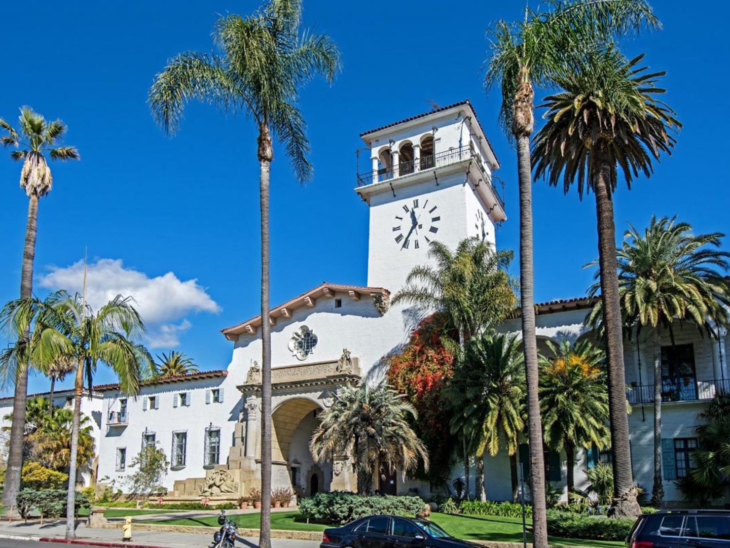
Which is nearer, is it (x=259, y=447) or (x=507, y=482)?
(x=507, y=482)

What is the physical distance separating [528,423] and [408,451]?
38.9 feet

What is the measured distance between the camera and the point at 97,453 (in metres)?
48.2

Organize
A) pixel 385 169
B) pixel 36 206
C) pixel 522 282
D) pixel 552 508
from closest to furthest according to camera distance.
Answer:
1. pixel 522 282
2. pixel 552 508
3. pixel 36 206
4. pixel 385 169

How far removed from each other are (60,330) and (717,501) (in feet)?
86.3

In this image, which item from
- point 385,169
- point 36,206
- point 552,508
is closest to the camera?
point 552,508

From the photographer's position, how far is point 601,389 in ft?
95.3

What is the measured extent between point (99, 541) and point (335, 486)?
1418 cm

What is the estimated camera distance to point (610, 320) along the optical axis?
22575 millimetres

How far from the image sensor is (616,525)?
20774 millimetres

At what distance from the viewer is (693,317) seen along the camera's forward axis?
97.2 ft

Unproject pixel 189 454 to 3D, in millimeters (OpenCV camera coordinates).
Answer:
(-10790, 11069, 43087)

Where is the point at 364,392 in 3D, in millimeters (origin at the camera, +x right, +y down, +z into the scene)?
(-33, 4700, 27798)

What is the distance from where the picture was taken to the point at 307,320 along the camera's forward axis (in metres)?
41.4

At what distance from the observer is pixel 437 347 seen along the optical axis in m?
34.6

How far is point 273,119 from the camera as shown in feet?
76.8

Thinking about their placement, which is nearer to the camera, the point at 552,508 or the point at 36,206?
the point at 552,508

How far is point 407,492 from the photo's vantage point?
34990 mm

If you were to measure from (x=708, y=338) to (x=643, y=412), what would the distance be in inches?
174

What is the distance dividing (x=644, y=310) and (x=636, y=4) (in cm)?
1362

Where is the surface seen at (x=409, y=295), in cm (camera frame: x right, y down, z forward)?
(223, 109, 3549)

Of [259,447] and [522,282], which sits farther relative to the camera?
[259,447]

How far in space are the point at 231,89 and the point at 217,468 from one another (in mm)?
24404
